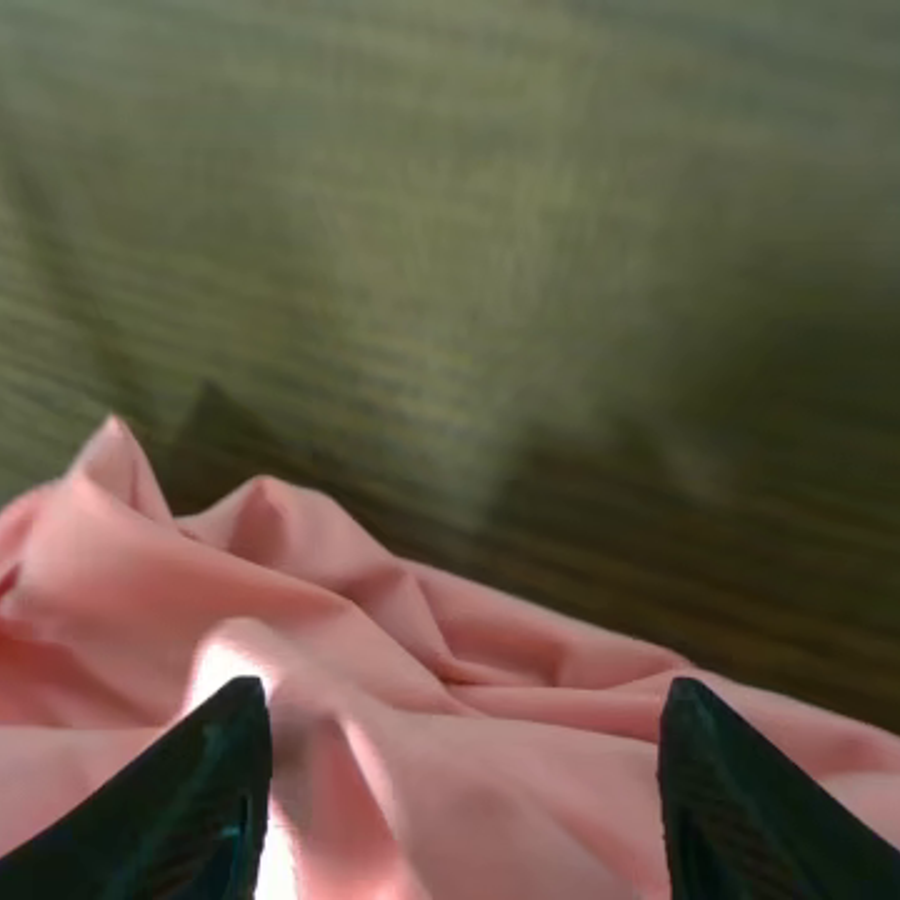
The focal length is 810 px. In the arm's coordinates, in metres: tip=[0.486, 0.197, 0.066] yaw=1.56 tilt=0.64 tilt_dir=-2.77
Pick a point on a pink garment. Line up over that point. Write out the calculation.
Pink garment: at (463, 703)
Going straight down, the gripper lands at: (561, 673)
Offset right in the image ≈ -0.018 m
Offset up in the image ≈ -0.006 m
Image right, in the arm's axes = (cos(yaw), sin(yaw)) = (cos(1.56), sin(1.56)) = (0.011, 1.000)
Image up, in the arm's axes = (-sin(yaw), cos(yaw)) = (-1.000, 0.011)
Move = offset right × image right + offset up × image up = -0.018 × (0.011, 1.000) + (-0.006) × (-1.000, 0.011) = (0.006, -0.018) m
Target = tip + move = (0.486, 0.197) + (0.006, -0.018) = (0.492, 0.179) m
Distance to move = √(0.006² + (-0.018)²) = 0.019 m
Already lined up (within 0.02 m)? 0.019 < 0.02, so yes
